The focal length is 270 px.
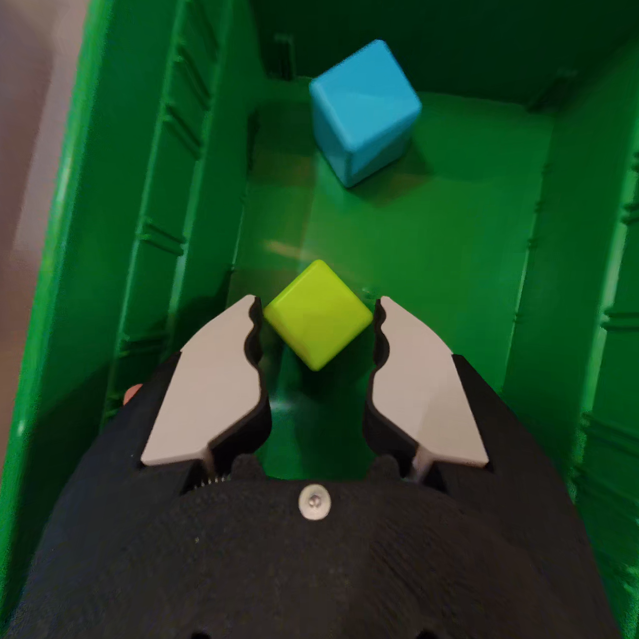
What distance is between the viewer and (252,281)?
0.580 feet

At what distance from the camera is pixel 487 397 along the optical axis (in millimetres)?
75

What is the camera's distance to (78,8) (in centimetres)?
19.1

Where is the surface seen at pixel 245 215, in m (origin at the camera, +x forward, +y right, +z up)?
(0.177, -0.049, 0.069)

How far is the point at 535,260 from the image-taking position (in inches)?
6.28

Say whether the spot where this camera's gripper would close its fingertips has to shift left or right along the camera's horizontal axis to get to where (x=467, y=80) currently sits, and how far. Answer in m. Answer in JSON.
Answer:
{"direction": "right", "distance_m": 0.089}

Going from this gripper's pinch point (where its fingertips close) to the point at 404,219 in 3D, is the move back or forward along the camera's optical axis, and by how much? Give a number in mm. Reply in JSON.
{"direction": "forward", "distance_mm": 27}

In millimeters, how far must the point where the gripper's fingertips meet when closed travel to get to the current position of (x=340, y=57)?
146

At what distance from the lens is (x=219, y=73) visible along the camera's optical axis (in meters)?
0.128

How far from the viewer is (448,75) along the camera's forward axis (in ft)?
0.517

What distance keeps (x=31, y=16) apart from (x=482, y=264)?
1.182 ft

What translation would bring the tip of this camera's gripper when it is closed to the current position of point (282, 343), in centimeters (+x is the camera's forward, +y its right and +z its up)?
(3.2, -2.3, -2.5)

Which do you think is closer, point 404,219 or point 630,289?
point 630,289

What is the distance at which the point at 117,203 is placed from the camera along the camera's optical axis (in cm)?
9.3

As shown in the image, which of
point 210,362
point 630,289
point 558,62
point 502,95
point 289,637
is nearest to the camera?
point 289,637

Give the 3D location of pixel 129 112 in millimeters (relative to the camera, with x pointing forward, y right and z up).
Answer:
(91, -64, 70)

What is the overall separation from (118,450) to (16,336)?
216mm

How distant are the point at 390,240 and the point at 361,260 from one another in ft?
0.074

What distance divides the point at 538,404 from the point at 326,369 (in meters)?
0.116

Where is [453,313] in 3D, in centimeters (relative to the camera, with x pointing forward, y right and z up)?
(16.9, 8.5, 0.4)

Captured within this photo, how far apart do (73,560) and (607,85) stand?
0.852 ft

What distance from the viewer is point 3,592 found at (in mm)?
81

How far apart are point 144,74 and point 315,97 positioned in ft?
0.252

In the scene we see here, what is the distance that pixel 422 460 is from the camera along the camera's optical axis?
0.205 feet

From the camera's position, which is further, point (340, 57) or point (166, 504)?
point (340, 57)

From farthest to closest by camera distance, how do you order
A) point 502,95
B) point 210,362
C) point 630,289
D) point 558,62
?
point 502,95 → point 558,62 → point 630,289 → point 210,362

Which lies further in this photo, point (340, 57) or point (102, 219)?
point (340, 57)
